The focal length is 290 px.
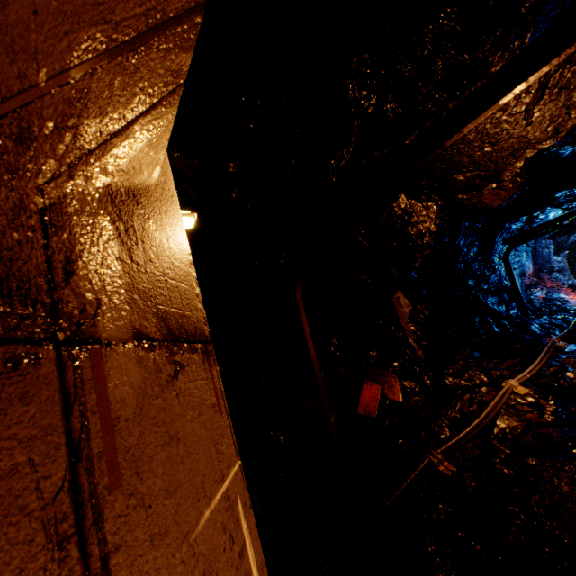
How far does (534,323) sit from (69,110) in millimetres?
12124

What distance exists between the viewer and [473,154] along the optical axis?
530cm

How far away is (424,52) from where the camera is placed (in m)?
2.74

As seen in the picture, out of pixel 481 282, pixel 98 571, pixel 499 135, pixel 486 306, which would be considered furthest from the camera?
pixel 481 282

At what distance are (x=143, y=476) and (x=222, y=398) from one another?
0.63 meters

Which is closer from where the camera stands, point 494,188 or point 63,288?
point 63,288

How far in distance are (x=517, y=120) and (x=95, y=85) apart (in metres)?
6.33

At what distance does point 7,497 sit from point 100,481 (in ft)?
0.53

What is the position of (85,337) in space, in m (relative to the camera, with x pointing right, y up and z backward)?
(-0.40, -0.10, -0.57)

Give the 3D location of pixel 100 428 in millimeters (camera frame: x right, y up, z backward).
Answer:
(-351, -263, -538)

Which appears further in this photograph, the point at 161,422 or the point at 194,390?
the point at 194,390

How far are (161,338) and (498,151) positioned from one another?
6.64 metres

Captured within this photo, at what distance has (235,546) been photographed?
934mm

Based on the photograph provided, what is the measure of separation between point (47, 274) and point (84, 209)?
0.24 m

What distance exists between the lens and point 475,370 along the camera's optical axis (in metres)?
6.59

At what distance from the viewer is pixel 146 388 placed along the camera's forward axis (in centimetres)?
72

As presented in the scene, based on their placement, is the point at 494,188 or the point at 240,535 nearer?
the point at 240,535

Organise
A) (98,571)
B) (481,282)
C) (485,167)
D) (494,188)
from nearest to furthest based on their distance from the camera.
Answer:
(98,571) → (485,167) → (494,188) → (481,282)

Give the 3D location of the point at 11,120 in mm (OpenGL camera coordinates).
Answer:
(-405, 246, -422)

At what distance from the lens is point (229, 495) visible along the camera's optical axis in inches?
39.9

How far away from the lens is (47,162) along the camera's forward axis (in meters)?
0.55

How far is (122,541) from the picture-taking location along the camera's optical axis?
1.68 feet

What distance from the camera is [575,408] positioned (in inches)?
173
